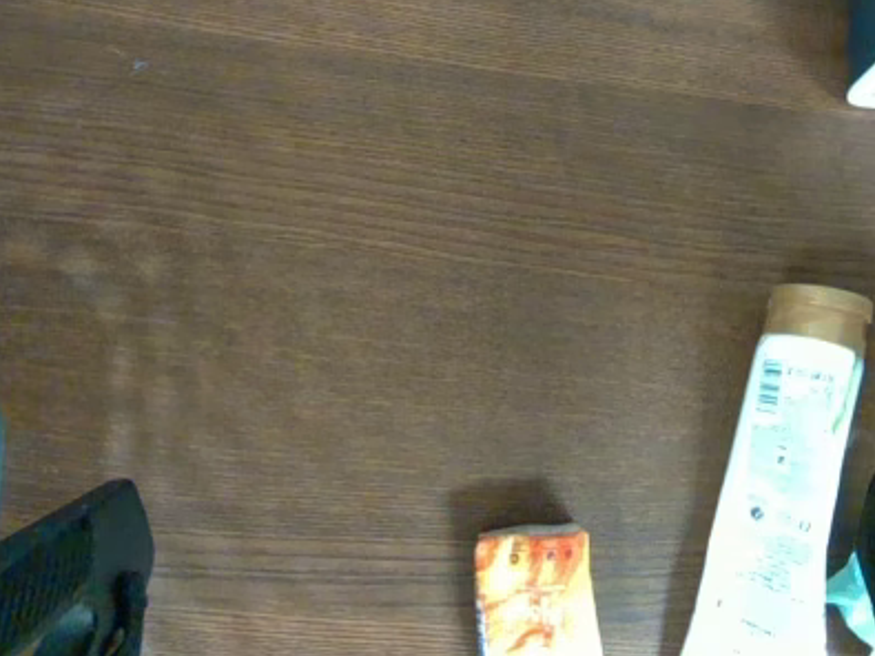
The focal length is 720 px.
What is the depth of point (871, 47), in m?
0.37
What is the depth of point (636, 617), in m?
0.36
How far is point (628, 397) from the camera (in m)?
0.37
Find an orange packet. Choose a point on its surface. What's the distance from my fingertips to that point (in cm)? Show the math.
Where the fingertips would meet: at (502, 517), depth ≈ 9.5 cm
Orange packet: at (539, 626), depth ≈ 32.6 cm
Ahead = object depth − fingertip depth = 32.6 − 9.5 = 23.1 cm
Right of the fingertips ≈ 1.4 cm
Down from the fingertips ≈ 13.2 cm
Total distance = √(ahead² + right² + down²) = √(23.1² + 1.4² + 13.2²) = 26.6 cm
